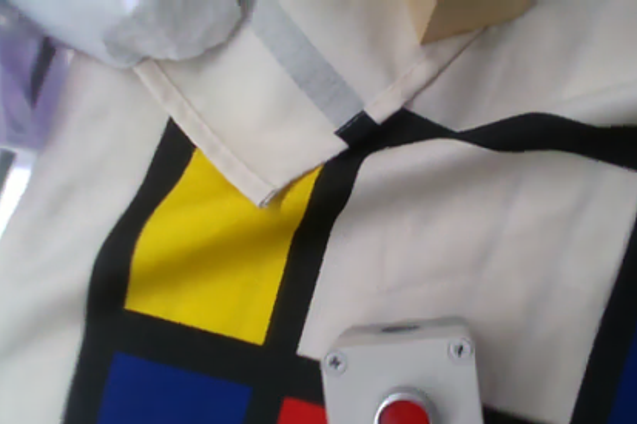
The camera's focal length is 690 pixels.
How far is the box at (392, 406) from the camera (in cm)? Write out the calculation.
True size ≈ 7.2 cm
Opposite edges: (327, 413), (478, 398)
Size in pixels = √((478 - 327)² + (413 - 398)²) = 152 px
Distance from the camera = focal length × true size / size in pixels = 690 × 7.2 / 152 = 32.7 cm
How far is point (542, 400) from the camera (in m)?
0.411
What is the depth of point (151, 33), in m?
0.367
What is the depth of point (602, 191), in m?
0.402
